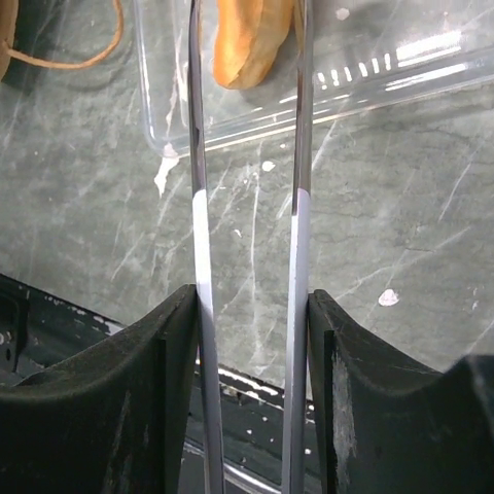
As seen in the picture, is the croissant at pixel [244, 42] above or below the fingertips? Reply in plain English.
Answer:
In the picture, the croissant at pixel [244, 42] is above the fingertips.
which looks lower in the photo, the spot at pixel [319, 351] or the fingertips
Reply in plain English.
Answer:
The spot at pixel [319, 351] is lower in the photo.
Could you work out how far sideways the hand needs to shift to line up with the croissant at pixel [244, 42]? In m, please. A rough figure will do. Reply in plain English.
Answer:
Lining my fingers up with the croissant at pixel [244, 42] takes a sideways move of 0.01 metres left.
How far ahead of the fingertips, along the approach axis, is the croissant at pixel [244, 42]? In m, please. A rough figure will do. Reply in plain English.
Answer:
The forward distance from the fingertips along the gripper's pointing direction to the croissant at pixel [244, 42] is 0.16 metres.
